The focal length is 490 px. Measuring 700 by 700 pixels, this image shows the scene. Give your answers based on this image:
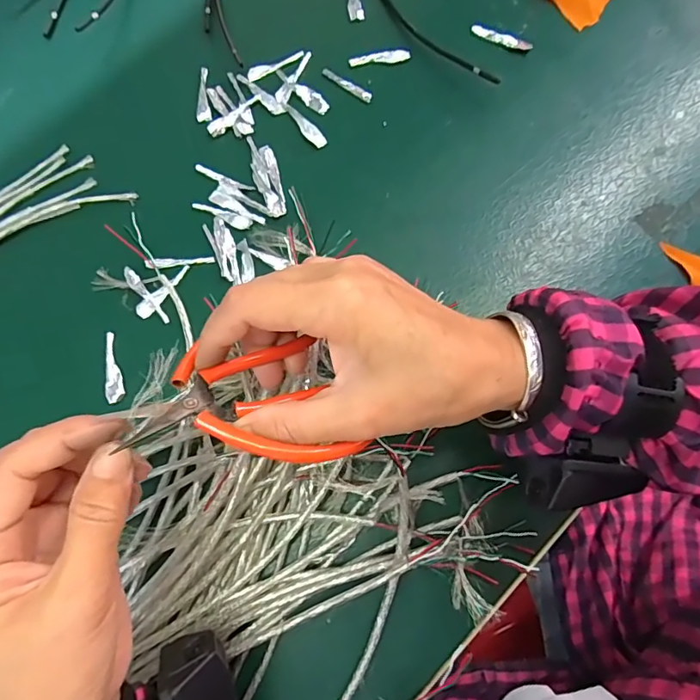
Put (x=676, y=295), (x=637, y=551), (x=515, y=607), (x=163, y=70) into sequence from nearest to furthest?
(x=676, y=295), (x=163, y=70), (x=637, y=551), (x=515, y=607)

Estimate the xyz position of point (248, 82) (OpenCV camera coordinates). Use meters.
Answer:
(-0.076, -0.200, 0.367)

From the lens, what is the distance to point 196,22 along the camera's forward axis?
37.9 centimetres

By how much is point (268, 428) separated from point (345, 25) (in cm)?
33.8

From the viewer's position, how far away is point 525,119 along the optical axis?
36.1 cm

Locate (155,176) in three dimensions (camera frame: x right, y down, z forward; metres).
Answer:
(-0.139, -0.124, 0.350)

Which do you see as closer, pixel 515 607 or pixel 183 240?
pixel 183 240

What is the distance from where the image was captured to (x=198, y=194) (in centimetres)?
34.6

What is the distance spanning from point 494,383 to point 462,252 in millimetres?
152

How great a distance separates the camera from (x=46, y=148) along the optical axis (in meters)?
0.357

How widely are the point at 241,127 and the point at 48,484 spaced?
26.9cm

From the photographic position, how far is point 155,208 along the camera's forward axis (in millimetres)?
343

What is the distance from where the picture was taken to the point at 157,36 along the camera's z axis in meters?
0.376

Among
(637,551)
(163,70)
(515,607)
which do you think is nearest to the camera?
(163,70)

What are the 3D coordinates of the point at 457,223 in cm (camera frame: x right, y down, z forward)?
(7.4, -8.8, 34.0)

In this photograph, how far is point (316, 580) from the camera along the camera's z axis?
271mm

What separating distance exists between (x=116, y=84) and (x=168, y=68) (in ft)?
0.134

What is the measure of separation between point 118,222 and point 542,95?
0.321 m

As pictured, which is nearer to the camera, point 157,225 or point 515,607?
point 157,225

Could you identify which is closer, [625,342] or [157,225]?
[625,342]

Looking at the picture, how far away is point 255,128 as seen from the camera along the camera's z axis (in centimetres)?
35.8

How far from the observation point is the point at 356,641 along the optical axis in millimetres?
276

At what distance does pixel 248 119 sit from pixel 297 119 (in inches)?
1.41
